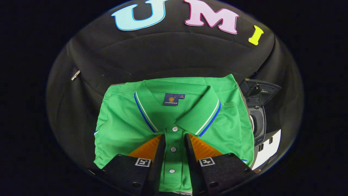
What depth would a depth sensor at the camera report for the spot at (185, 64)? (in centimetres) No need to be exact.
64cm
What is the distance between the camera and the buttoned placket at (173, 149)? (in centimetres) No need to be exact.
13cm
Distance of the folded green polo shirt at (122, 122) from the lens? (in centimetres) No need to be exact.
16cm
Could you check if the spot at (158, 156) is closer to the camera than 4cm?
no
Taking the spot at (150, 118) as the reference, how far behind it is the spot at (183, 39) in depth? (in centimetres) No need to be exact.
26cm
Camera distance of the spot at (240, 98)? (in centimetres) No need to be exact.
19cm
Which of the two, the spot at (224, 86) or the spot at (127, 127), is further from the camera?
the spot at (224, 86)
